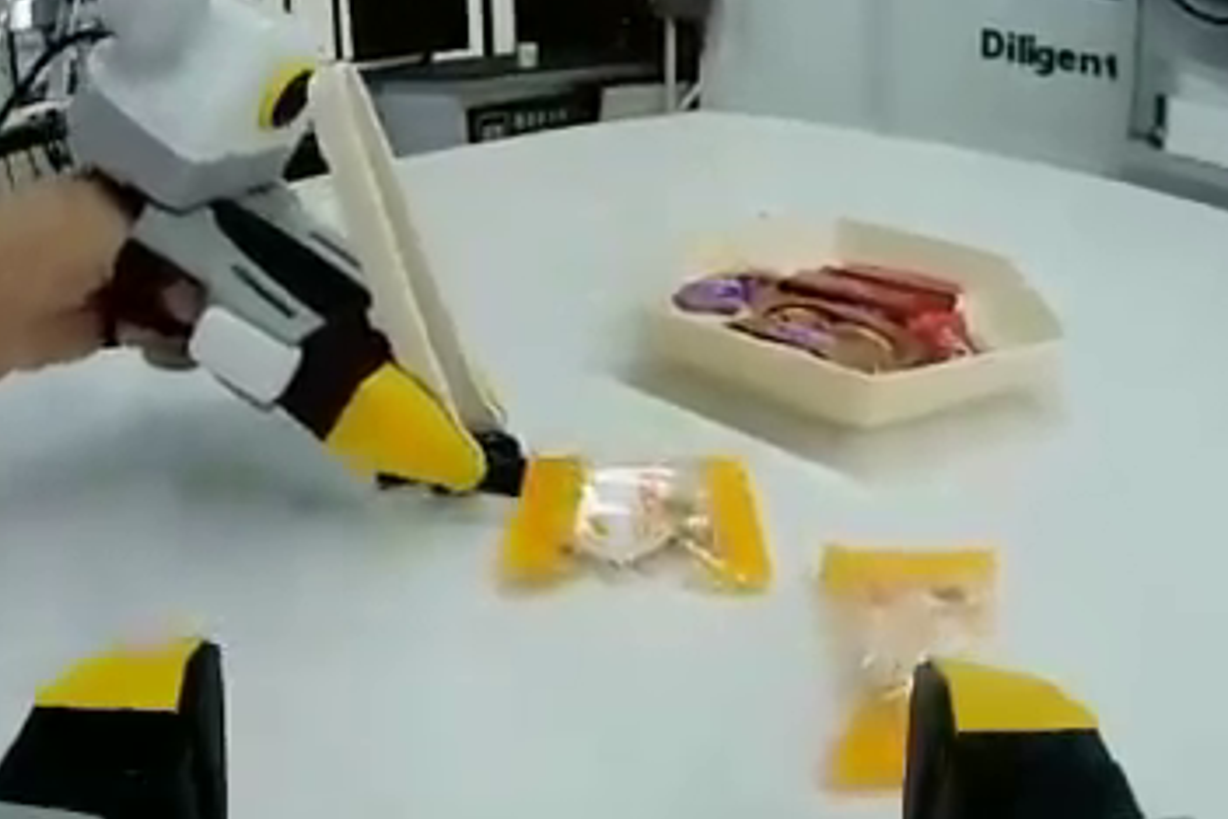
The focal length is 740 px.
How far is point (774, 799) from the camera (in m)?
0.13
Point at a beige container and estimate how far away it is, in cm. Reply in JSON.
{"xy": [995, 278], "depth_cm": 33.8}
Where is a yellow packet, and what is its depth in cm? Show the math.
Pixel: (593, 519)
Edges: (509, 523), (757, 523)
Apparent size = 757 - 509 = 248 px
Actual size: about 7.2 cm
Depth = focal length * actual size / apparent size = 740 * 7.2 / 248 = 21.5 cm
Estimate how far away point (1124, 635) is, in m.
0.15
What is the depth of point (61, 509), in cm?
22.3
